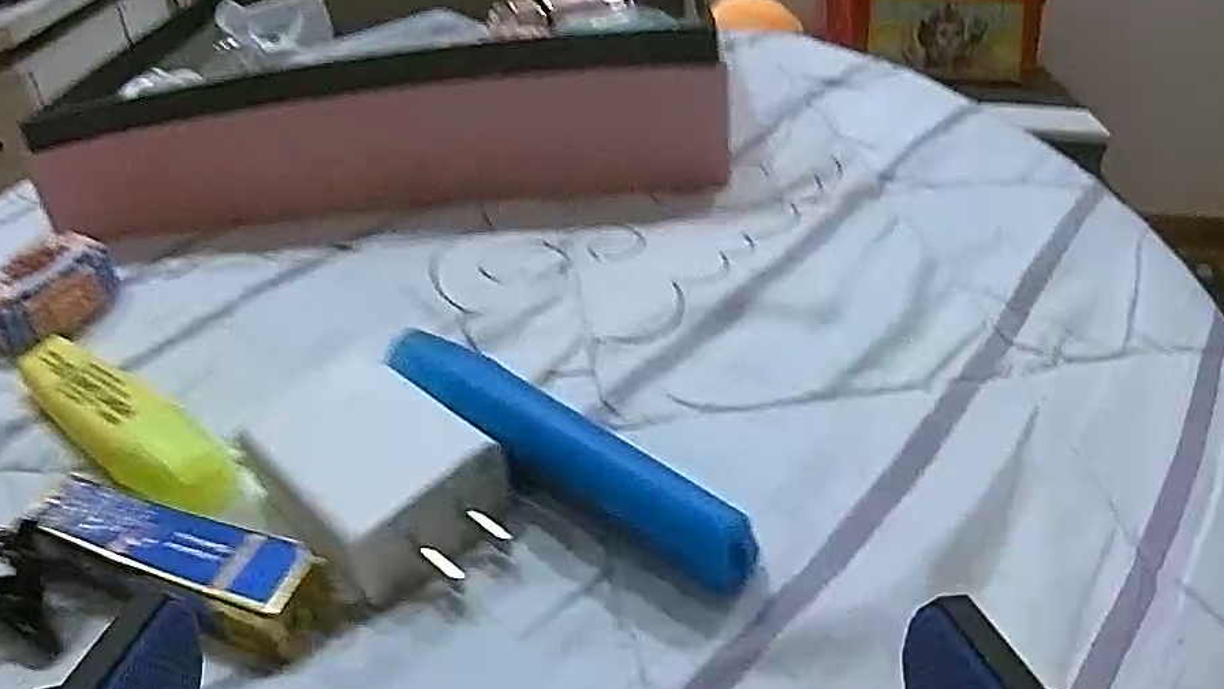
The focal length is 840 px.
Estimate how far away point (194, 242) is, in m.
0.297
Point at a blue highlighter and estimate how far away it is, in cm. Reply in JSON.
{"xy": [551, 449], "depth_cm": 16.7}
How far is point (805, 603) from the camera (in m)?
0.146
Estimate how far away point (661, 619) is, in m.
0.149
